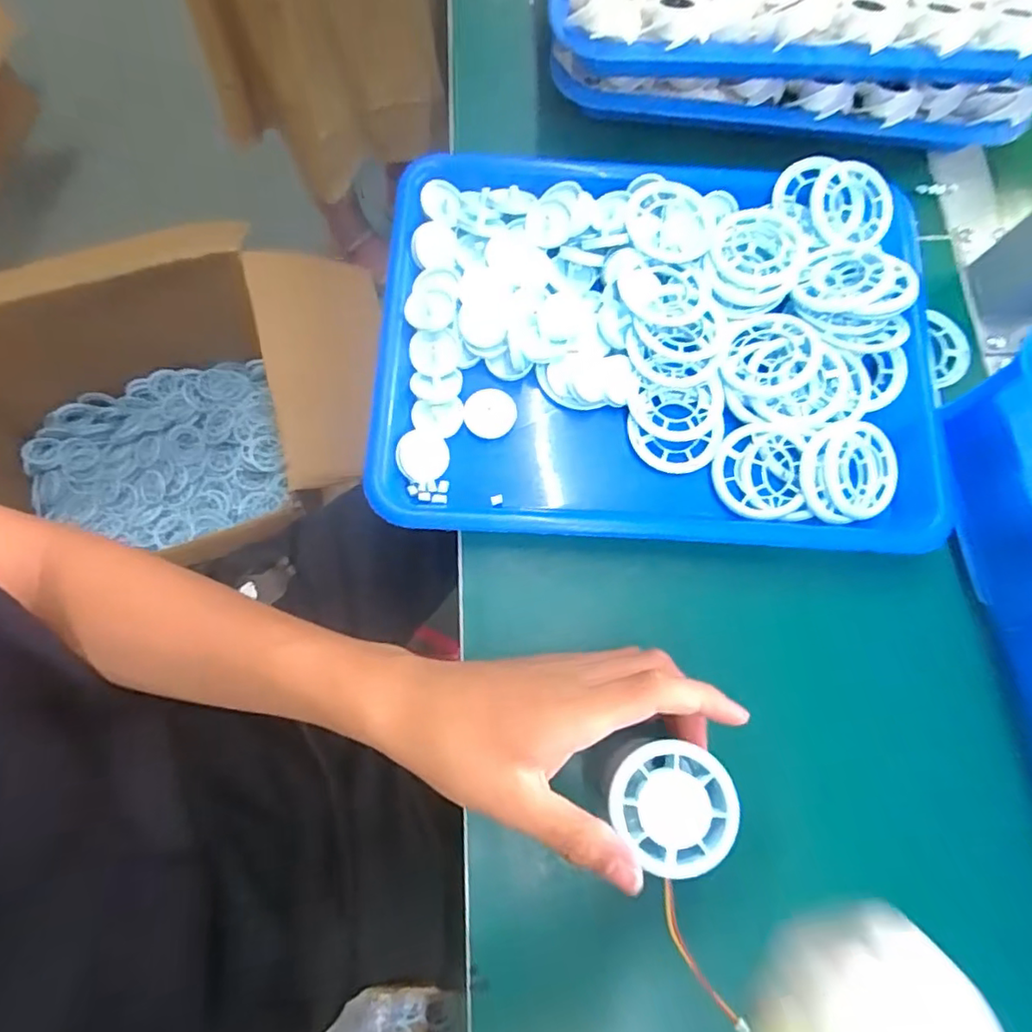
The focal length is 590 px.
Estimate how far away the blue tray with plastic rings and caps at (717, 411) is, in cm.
37.1
